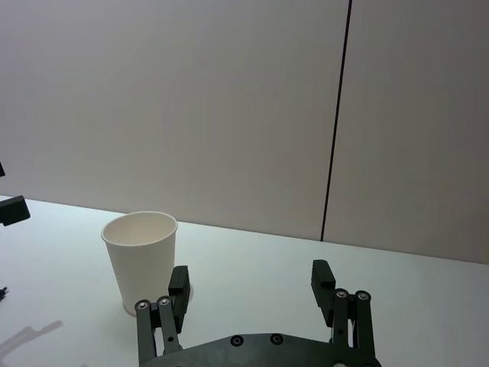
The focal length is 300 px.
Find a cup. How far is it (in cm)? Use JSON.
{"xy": [140, 237], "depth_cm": 40.8}
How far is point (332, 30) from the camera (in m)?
0.438
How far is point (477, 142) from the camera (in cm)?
43.1
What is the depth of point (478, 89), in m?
0.407
